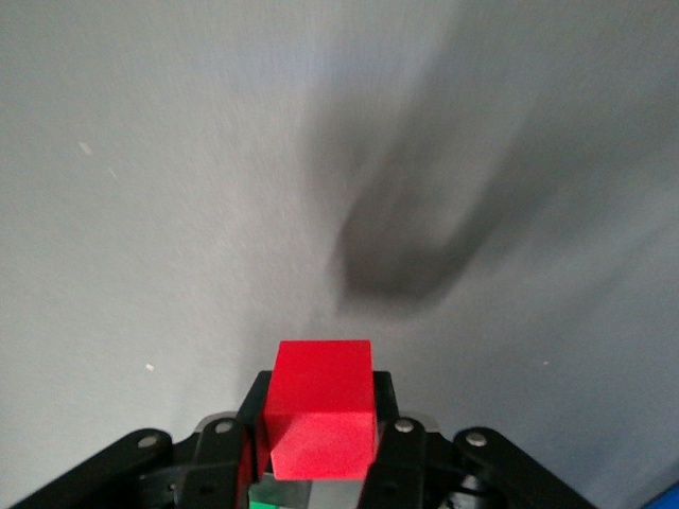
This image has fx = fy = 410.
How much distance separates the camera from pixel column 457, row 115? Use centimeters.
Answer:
About 14.3 cm
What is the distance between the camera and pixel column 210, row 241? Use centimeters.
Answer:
About 18.5 cm
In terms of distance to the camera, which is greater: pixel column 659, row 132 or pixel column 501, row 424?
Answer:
Pixel column 501, row 424
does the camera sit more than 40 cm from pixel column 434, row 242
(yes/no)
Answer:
No
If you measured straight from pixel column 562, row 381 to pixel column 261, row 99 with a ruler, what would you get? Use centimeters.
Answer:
About 19.1 cm
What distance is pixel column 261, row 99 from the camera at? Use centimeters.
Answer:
About 14.9 cm
